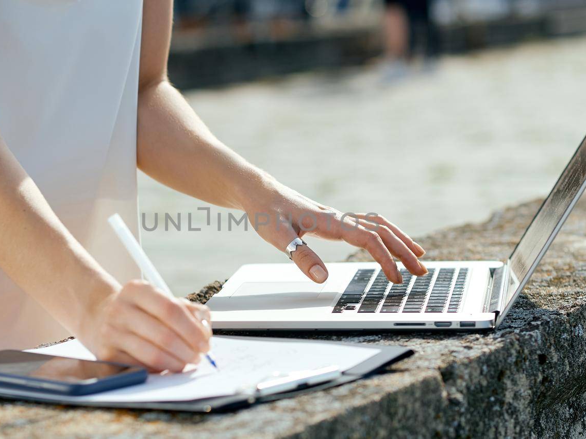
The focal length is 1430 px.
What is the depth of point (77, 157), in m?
1.315
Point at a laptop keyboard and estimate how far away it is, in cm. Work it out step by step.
Position in the image: (404, 292)
Endpoints: (339, 297), (463, 287)
Apparent size = sqrt((463 - 339)^2 + (297 - 287)^2) = 124 px
Actual size: about 10.0 cm
Distance from the camera = focal length * actual size / apparent size = 1430 * 10.0 / 124 = 115.3 cm
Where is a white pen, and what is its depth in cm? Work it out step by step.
Position in the image: (143, 261)
Endpoints: (112, 215), (217, 368)
Apparent size = sqrt((217 - 112)^2 + (368 - 215)^2) = 186 px
Actual size: about 12.8 cm
Distance from the camera = focal length * actual size / apparent size = 1430 * 12.8 / 186 = 98.4 cm
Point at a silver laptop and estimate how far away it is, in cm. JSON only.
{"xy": [445, 280], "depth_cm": 119.7}
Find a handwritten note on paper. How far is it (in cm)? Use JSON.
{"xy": [203, 376], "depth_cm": 93.9}
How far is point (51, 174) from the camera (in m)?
1.296
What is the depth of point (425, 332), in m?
1.077
